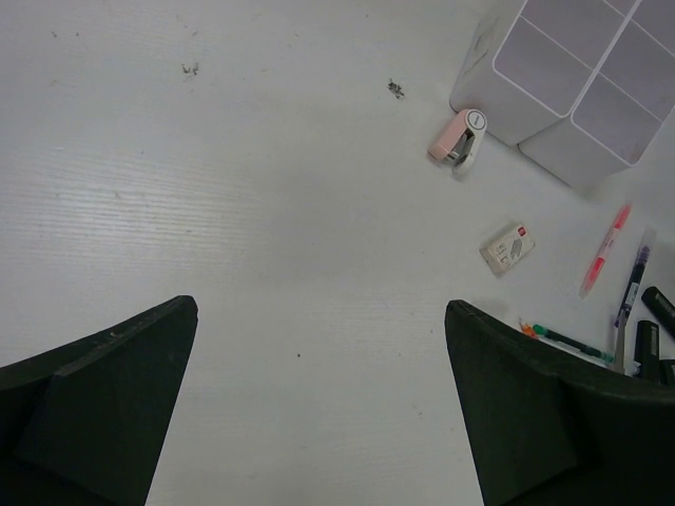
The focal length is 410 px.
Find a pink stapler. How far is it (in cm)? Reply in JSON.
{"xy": [456, 147], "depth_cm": 40.4}
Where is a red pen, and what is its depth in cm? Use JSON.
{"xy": [594, 273], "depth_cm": 45.9}
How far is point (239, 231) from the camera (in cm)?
34.0
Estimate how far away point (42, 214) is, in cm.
29.6
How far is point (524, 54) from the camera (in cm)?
39.1
